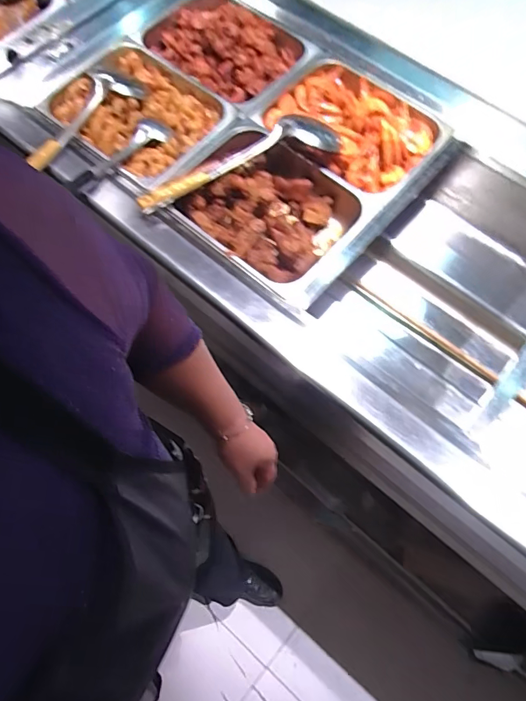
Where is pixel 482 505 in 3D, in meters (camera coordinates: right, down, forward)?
(0.300, 0.220, 0.614)

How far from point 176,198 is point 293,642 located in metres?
1.19

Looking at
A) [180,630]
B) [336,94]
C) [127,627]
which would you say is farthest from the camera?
[180,630]

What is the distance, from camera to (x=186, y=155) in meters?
0.81

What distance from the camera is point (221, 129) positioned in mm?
842

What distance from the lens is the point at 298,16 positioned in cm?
93.9

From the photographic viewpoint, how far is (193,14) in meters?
0.91

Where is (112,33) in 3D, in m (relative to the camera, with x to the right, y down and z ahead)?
(-0.318, -0.646, 0.937)

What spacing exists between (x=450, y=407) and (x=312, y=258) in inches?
14.88

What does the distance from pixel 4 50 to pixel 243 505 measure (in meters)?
1.14

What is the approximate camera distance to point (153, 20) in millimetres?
995

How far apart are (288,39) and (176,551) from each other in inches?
40.19

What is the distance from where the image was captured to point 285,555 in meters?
1.19

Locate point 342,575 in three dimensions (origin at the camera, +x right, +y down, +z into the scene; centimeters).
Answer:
(22.0, 64.3, 118.7)

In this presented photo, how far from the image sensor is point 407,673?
1161 millimetres

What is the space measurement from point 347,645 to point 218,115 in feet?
4.42

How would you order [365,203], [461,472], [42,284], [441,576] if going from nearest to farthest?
[42,284], [461,472], [365,203], [441,576]

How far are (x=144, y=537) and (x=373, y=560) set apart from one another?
3.713 feet

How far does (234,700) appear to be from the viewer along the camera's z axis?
1.09 meters

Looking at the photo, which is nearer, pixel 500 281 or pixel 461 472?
pixel 461 472

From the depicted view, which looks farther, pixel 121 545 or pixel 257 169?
pixel 257 169

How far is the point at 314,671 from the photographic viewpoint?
1135 millimetres

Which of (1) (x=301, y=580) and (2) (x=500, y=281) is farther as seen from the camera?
(1) (x=301, y=580)
